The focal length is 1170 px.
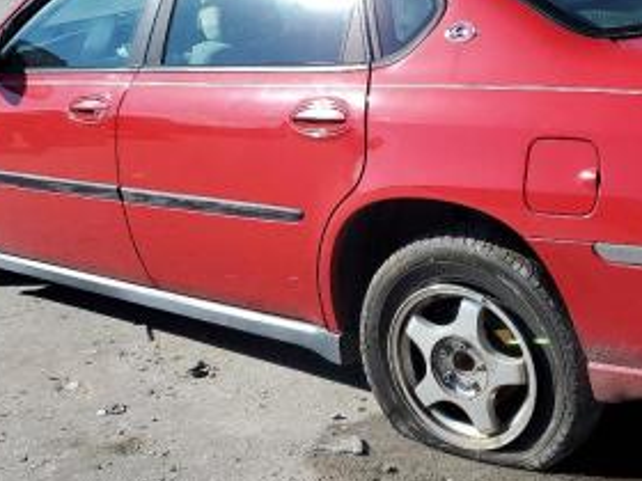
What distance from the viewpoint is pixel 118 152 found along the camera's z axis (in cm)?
416

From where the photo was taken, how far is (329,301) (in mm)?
3670

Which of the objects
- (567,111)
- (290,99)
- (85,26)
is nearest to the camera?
(567,111)

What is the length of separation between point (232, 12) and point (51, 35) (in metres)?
1.04

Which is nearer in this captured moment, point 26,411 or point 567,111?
point 567,111

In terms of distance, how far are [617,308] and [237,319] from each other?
4.86 ft

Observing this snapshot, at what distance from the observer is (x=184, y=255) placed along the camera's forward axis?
406 centimetres

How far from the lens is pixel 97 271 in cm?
454

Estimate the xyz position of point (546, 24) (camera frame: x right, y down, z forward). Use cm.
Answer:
(61, -59, 310)

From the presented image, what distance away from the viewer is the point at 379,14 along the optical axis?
346 cm

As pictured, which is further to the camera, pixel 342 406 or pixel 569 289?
pixel 342 406

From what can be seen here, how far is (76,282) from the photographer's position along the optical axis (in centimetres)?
468

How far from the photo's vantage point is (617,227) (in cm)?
287

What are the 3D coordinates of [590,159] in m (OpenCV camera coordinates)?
(0.68, -0.20, 2.90)

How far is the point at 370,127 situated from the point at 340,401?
110cm

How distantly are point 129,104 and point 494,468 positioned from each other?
69.5 inches

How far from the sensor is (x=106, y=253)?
4407 millimetres

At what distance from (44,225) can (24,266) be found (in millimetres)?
340

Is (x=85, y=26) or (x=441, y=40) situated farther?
(x=85, y=26)

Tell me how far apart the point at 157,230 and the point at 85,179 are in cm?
40

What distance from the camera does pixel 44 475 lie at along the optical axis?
3.71 meters

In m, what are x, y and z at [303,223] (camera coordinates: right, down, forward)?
(-0.05, -0.05, 3.60)

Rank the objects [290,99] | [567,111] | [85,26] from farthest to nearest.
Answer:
[85,26] → [290,99] → [567,111]
